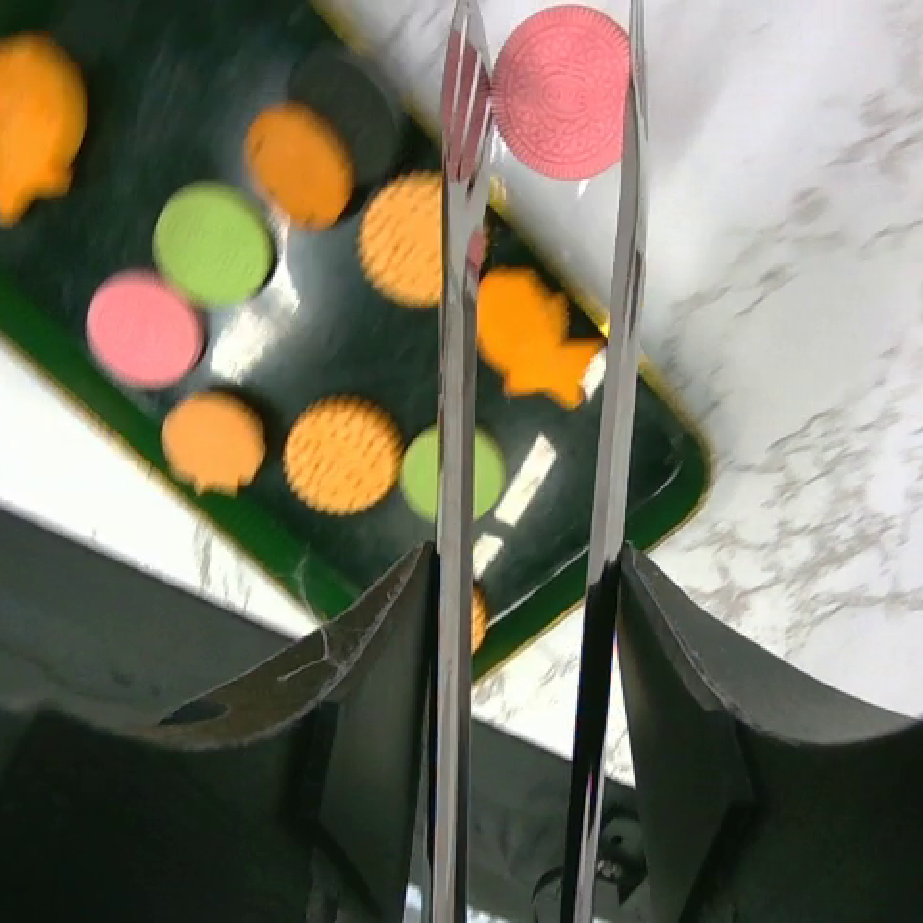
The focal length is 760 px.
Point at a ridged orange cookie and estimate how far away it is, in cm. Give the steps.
Location: (343, 454)
Endpoints: (283, 455), (400, 455)
Size in pixels = 400 − 283 = 117 px
Real size ≈ 4.9 cm
Distance from the camera = focal length × real size ÷ size in pixels = 760 × 4.9 ÷ 117 = 31.8 cm
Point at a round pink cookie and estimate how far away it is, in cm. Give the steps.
Location: (562, 91)
Endpoints: (493, 93), (625, 93)
Size in pixels = 625 − 493 = 132 px
Real size ≈ 3.5 cm
Distance from the camera = focal length × real size ÷ size in pixels = 760 × 3.5 ÷ 132 = 20.2 cm
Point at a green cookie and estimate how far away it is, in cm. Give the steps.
Location: (214, 243)
Endpoints: (167, 199), (258, 290)
Size in pixels = √((258 − 167)² + (290 − 199)²) = 129 px
Real size ≈ 4.6 cm
Distance from the camera = focal length × real size ÷ size in pixels = 760 × 4.6 ÷ 129 = 27.1 cm
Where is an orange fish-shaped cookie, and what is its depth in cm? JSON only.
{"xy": [22, 120], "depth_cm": 26.6}
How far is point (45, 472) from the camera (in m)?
0.334
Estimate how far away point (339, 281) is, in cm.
30.2
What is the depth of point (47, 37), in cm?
27.3
